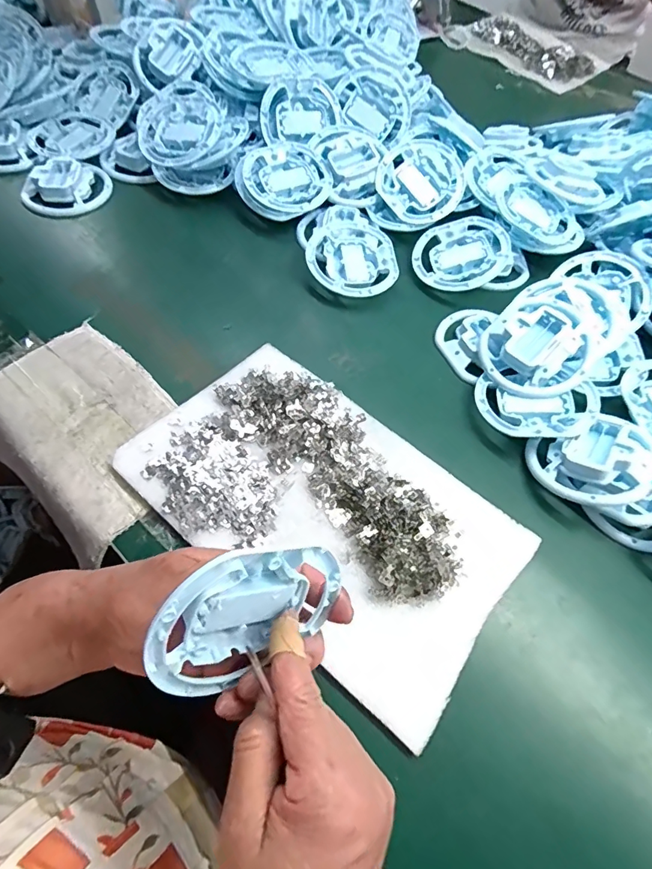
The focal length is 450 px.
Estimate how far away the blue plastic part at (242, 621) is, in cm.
23.6
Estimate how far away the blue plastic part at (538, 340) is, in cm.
43.3
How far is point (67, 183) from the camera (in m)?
0.54
